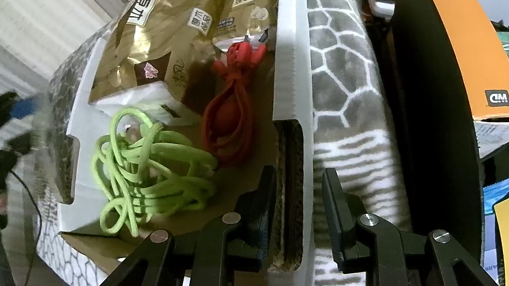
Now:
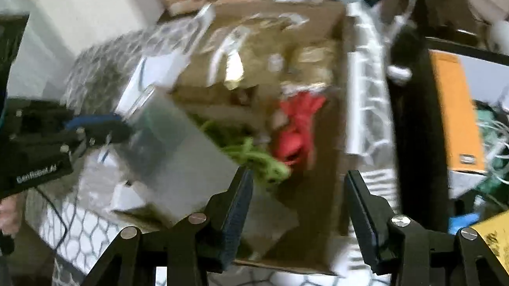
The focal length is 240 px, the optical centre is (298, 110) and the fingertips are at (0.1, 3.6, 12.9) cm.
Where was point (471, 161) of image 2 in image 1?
[504, 101]
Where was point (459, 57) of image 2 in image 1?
out of view
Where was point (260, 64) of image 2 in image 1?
[174, 25]
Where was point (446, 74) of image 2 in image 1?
out of view
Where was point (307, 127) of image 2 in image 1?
[244, 89]
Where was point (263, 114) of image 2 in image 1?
[184, 87]
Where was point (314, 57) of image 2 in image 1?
out of view
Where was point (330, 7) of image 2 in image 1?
out of view
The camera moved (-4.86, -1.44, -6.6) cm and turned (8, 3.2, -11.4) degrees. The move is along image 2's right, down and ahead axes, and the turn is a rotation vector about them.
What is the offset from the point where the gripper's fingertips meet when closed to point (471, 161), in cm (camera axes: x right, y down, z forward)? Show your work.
Same point in image 1: (504, 101)
Lens distortion: too large to triangulate
Estimated depth ≈ 15.0 cm
Right of the camera ≈ 13.7 cm
Down from the camera ≈ 4.0 cm
Offset = (right, down, depth) - fingertips = (13.7, 4.0, 15.0) - (0.1, 3.6, 12.9) = (13.6, 0.4, 2.1) cm
Between the fingers? no
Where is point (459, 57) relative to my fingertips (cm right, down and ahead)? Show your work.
Same point in image 1: out of view, so can't triangulate
Estimated depth ≈ 22.4 cm
Right of the camera ≈ 18.5 cm
Down from the camera ≈ -6.1 cm
Offset = (right, down, depth) - fingertips = (18.5, -6.1, 22.4) - (0.1, 3.6, 12.9) = (18.4, -9.7, 9.5) cm
Between the fingers? no
